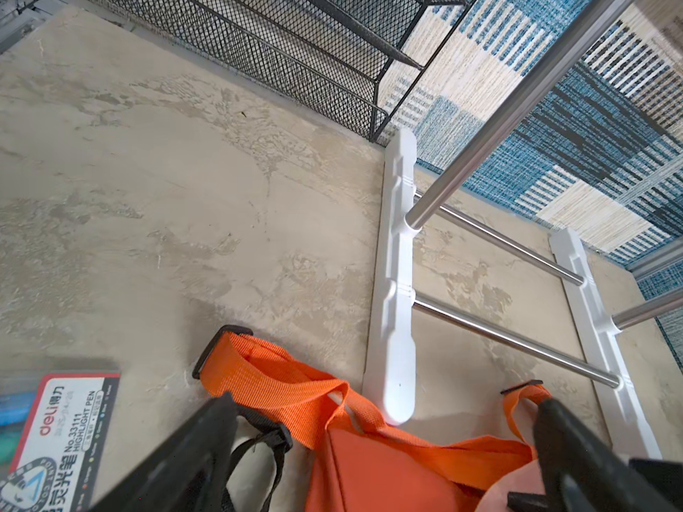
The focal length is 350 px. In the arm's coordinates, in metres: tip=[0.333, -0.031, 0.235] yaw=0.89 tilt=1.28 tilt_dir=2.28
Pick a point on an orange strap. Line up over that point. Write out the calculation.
Orange strap: pixel (297, 395)
Where the gripper would land: (219, 509)
Gap right in the image ≈ 0.023 m
Gap up in the image ≈ 0.056 m
Image right, in the arm's axes = (cos(yaw), sin(yaw)) = (cos(0.89), sin(0.89)) = (0.629, 0.777)
Image up, in the arm's axes = (-sin(yaw), cos(yaw)) = (-0.777, 0.629)
Move = gap right × image right + gap up × image up = 0.023 × (0.629, 0.777) + 0.056 × (-0.777, 0.629) = (-0.029, 0.053) m
New position = tip + move = (0.333, -0.031) + (-0.029, 0.053) = (0.304, 0.022) m
Length of the move = √((-0.029)² + 0.053²) = 0.060 m
Lined up before the move (within 0.02 m)? 0.060 ≥ 0.02, so no
